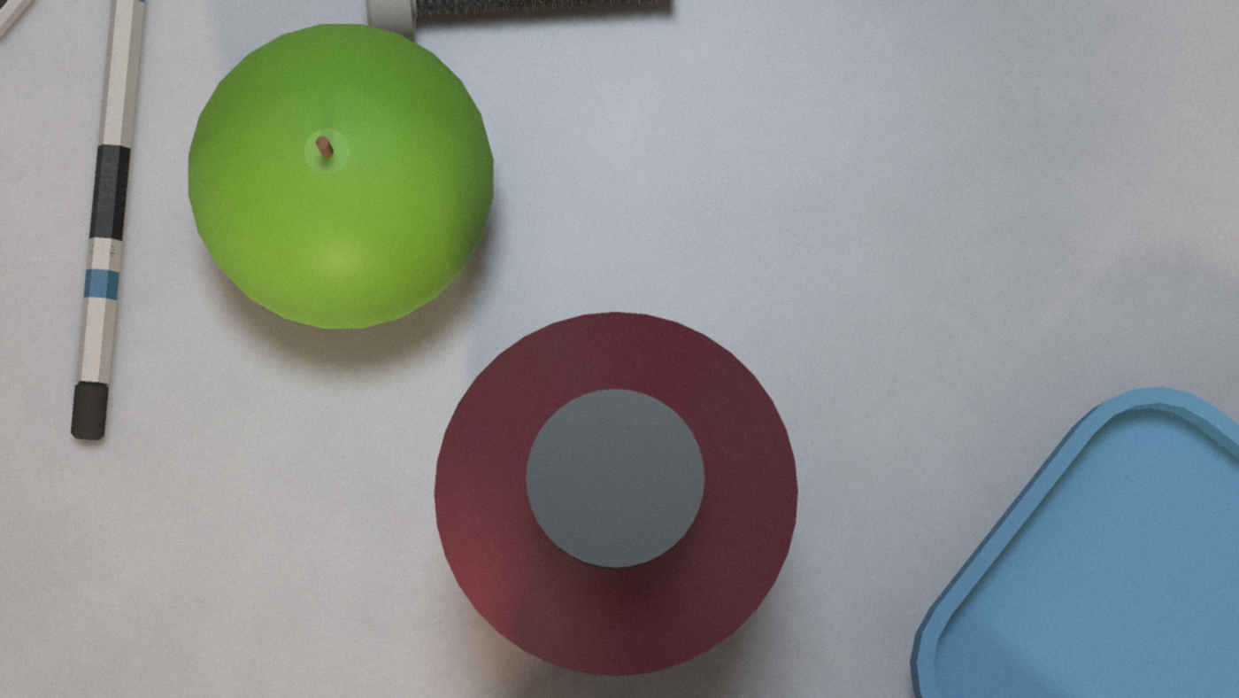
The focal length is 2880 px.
What is the direct line distance between pixel x=568, y=622 and the bottle seen at x=616, y=493? Measure in centimeters. Digits only.
3.8

What is the direct line distance between pixel x=542, y=348 and pixel x=211, y=116? Measure in centimeters. Digits only.
10.3

What is the direct line distance between pixel x=332, y=259 and pixel x=926, y=608? Measure in centimeters. Digits only.
15.0

What is the direct line distance between pixel x=358, y=141 and pixel x=484, y=324? Measure in centimeters. Digits only.
6.9

